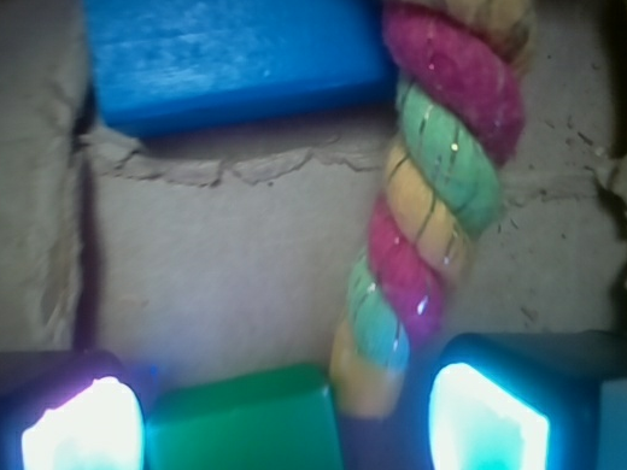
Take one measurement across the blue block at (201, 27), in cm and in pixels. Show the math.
Actual span ≈ 4.1 cm
Edge pixels: (88, 42), (376, 4)
Span in the image = √((376 − 88)² + (42 − 4)²) = 290 px
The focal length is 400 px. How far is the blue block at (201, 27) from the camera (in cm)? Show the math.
Depth = focal length × actual span / span in the image = 400 × 4.1 / 290 = 5.7 cm
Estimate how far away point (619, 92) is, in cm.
6.3
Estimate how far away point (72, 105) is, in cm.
6.4
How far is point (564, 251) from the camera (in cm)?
6.2
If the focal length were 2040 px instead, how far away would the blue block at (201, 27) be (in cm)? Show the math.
Depth = focal length × actual span / span in the image = 2040 × 4.1 / 290 = 28.8 cm
